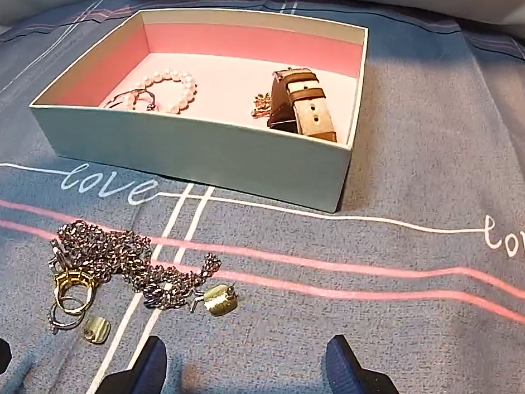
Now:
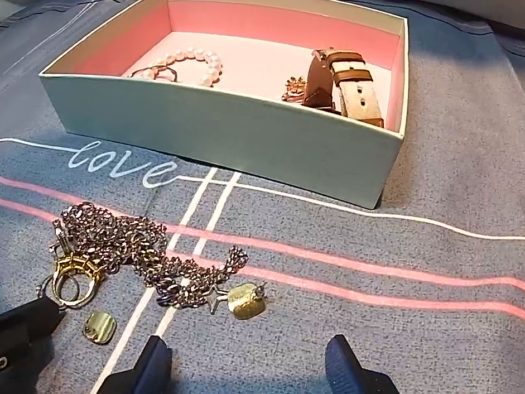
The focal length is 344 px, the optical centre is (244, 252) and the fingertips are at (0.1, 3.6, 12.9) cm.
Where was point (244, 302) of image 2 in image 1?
[219, 301]
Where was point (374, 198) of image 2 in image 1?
[333, 203]
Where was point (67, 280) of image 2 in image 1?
[66, 291]
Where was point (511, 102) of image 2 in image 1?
[475, 99]
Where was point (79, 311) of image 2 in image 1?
[78, 317]
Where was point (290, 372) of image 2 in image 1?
[260, 359]
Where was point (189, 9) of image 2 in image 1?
[165, 31]
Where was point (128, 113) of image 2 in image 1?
[112, 139]
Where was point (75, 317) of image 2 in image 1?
[74, 322]
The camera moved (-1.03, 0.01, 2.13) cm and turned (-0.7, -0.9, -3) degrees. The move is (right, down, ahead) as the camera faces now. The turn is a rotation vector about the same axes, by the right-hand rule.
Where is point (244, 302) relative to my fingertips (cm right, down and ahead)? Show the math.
Same point in image 1: (219, 301)
Lens distortion: small
Corrected for the turn = (219, 301) rotated by (0.7, 0.9, 3) degrees = (222, 295)
Disparity in x = 222 - 244 = -22 px
Pixels from centre = 222 - 244 = -22 px
Depth = (focal length × move right - pixels from centre × move ahead) / disparity = (344 × (-1.03) - (-22) × 2.13) / (-22) = (-354.32 - (-46.86)) / (-22) = -307.46 / (-22) = 14.0 cm
Right of the camera = (x - centre x) × depth / focal length = (244 - 244) × 14.0 / 344 = 0.0 cm
Down from the camera = (y - centre y) × depth / focal length = (302 - 252) × 14.0 / 344 = 2.0 cm
Offset = (right, down, depth) - fingertips = (0.0, 2.0, 14.0) - (0.1, 3.6, 12.9) = (-0.1, -1.6, 1.1) cm
Between the fingers? maybe
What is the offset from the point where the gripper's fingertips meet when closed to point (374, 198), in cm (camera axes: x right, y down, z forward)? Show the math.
Same point in image 1: (333, 203)
Lens distortion: too large to triangulate
Depth by eye ≈ 15.1 cm
Right of the camera ≈ 6.0 cm
Down from the camera ≈ -2.5 cm
Offset = (right, down, depth) - fingertips = (6.0, -2.5, 15.1) - (0.1, 3.6, 12.9) = (5.9, -6.1, 2.2) cm
Between the fingers? no
